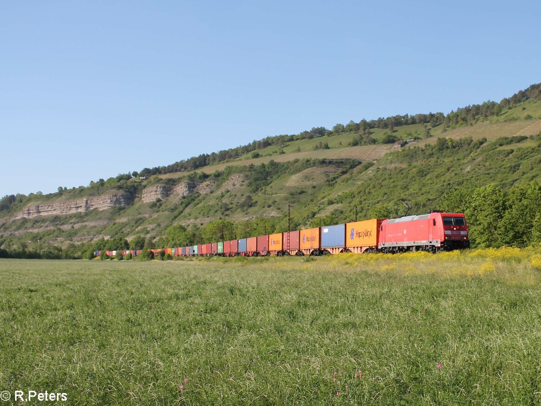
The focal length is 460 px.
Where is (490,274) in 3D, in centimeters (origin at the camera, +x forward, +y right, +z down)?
(1985, 944, 307)

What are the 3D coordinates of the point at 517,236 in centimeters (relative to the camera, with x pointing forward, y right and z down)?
(6185, 3297, 451)

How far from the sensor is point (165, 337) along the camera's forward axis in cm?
1142

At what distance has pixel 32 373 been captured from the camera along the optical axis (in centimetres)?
871

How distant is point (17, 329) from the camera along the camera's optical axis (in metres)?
12.9

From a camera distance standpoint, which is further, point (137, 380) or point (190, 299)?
point (190, 299)

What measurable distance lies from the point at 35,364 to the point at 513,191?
7033 cm

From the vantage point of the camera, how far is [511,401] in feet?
22.6

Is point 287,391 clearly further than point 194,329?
No

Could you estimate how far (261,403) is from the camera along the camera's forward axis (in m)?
7.16

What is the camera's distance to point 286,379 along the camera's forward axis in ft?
25.5

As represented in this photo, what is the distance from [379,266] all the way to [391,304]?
16.0 metres

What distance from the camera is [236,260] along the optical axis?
192ft

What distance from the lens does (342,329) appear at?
11276 millimetres

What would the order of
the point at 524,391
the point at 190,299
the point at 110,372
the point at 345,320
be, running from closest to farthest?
the point at 524,391
the point at 110,372
the point at 345,320
the point at 190,299

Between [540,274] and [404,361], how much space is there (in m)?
13.5

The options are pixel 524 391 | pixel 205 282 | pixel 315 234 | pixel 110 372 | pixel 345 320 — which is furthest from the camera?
pixel 315 234

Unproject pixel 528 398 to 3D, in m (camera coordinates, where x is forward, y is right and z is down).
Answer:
(6.87, 3.83, 2.91)

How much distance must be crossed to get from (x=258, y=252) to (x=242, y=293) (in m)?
56.0

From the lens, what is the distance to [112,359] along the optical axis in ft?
31.3

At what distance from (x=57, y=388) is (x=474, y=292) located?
493 inches

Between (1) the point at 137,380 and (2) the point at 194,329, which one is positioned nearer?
(1) the point at 137,380

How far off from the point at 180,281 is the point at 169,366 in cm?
1701
